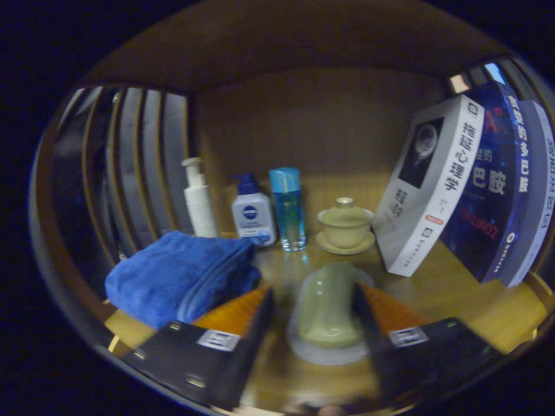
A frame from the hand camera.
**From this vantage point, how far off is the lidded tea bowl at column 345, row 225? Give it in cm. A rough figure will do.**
23

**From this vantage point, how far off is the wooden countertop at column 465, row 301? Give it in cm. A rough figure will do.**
10

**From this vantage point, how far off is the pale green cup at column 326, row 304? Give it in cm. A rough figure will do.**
12

